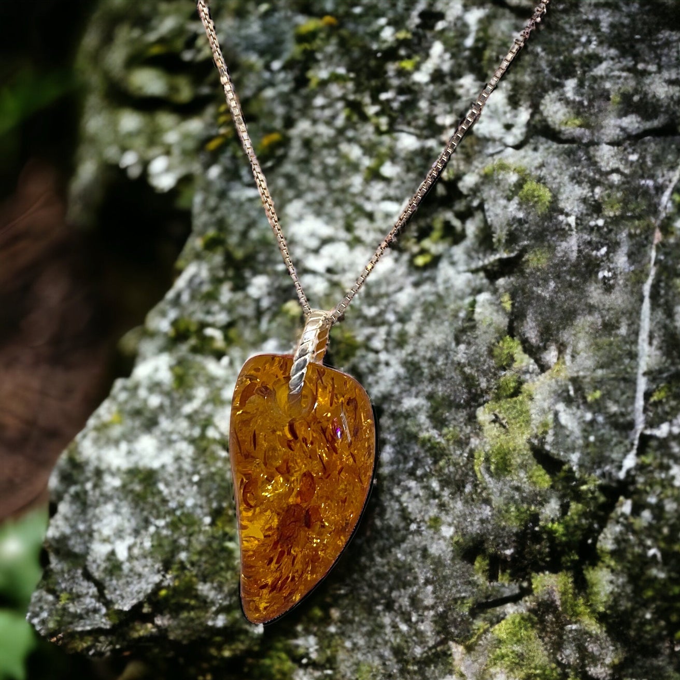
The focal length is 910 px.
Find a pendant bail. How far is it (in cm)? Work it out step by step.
Location: (309, 348)
Endpoints: (291, 396), (324, 311)
Apparent size = √((324 − 291)² + (396 − 311)²) = 91 px
Real size ≈ 1.3 cm
Distance from the camera = focal length × real size ÷ apparent size = 910 × 1.3 ÷ 91 = 13.0 cm
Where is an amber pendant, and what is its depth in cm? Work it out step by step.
Location: (296, 470)
Endpoints: (281, 614), (314, 311)
Apparent size = √((314 − 281)² + (614 − 311)²) = 305 px
Real size ≈ 4.4 cm
Distance from the camera = focal length × real size ÷ apparent size = 910 × 4.4 ÷ 305 = 13.1 cm
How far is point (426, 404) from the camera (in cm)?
13.6
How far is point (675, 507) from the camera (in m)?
0.125
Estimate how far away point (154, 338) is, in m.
0.146
